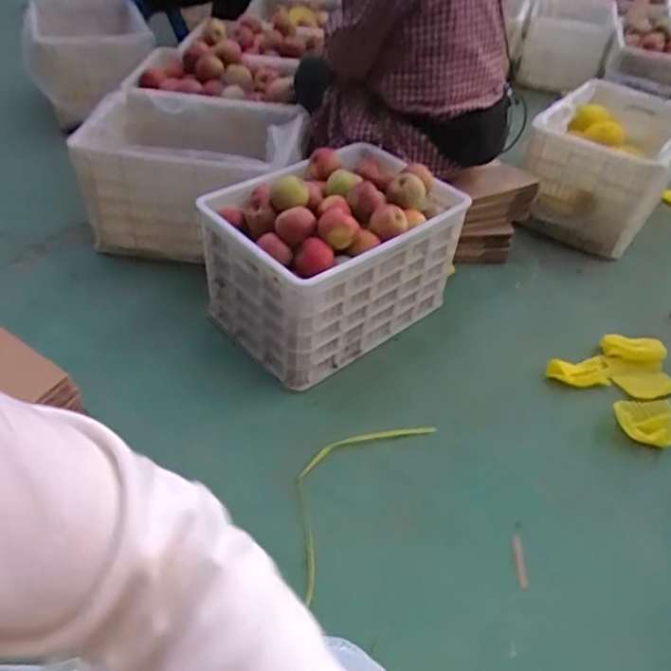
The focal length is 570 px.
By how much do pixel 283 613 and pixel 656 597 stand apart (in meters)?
0.885

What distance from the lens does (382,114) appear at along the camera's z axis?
4.663 feet

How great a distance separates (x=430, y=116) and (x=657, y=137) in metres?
0.796

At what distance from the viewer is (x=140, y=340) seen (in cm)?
156.7

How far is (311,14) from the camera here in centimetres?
222.7

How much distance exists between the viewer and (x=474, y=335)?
1340 millimetres

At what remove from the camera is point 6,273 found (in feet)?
4.638

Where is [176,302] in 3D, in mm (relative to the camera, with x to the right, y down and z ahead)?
(-422, -87, 1526)

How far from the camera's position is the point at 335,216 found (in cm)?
108.7

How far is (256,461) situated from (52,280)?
767 millimetres

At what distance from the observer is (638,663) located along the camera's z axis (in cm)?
84.6

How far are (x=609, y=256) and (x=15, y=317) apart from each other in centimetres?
160.4

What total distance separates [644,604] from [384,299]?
2.308 feet

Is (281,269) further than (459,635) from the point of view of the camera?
Yes

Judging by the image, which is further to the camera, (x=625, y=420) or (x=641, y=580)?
(x=625, y=420)

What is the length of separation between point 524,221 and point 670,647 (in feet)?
3.473

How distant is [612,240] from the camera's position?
157.5 centimetres

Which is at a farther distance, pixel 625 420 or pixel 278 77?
pixel 278 77

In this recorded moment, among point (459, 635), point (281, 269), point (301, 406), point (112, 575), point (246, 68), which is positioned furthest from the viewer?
point (246, 68)

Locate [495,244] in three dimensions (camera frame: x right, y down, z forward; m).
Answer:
(0.442, -0.253, 1.589)

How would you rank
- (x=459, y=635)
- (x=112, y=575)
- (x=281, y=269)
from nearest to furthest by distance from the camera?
(x=112, y=575) → (x=459, y=635) → (x=281, y=269)

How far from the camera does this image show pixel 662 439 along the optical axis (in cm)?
111.8

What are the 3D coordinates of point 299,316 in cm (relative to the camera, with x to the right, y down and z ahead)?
(-6.6, -3.6, 106.5)
